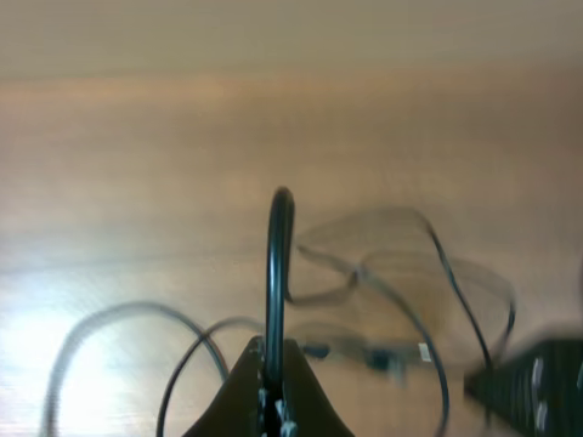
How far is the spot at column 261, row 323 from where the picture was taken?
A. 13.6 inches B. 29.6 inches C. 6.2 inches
A
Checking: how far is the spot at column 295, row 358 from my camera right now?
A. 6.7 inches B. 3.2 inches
B
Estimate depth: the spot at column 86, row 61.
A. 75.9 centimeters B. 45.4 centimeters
B
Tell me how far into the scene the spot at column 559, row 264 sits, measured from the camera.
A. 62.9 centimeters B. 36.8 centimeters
B
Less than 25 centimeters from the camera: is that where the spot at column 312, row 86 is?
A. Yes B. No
B
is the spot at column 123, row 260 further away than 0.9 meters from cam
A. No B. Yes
A
